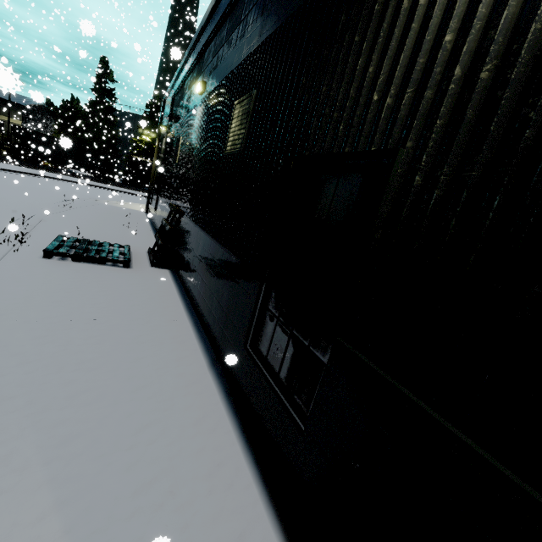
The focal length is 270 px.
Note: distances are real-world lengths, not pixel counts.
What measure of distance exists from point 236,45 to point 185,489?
24.8ft

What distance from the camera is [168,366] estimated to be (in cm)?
404

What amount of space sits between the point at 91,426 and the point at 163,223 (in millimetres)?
7547

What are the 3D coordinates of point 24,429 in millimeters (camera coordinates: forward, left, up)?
(2594, 2355, -1520)

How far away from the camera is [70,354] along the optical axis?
3734mm

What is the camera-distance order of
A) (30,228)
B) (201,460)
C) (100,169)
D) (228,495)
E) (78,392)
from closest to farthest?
(228,495) → (201,460) → (78,392) → (30,228) → (100,169)

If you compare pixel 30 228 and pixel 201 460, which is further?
pixel 30 228

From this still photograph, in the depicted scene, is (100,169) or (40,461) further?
(100,169)

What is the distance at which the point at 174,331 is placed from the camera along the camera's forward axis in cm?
505

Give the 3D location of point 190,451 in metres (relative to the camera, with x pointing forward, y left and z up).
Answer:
(2.83, 0.84, -1.89)

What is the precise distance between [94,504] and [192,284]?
461 cm

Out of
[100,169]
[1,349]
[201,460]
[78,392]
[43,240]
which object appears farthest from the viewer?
[100,169]

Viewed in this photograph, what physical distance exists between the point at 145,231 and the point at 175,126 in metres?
5.13

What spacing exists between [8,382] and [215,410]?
234 cm

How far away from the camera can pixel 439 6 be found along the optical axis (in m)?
1.83

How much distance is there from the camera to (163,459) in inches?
105

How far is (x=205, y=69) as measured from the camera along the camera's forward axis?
356 inches

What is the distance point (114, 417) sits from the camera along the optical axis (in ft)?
9.79

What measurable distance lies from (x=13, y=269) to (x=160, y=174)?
11.7 m

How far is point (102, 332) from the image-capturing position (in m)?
4.41

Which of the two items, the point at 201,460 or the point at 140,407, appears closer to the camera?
the point at 201,460

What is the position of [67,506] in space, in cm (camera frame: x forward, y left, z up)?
(211, 159, -184)

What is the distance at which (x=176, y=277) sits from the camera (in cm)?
801
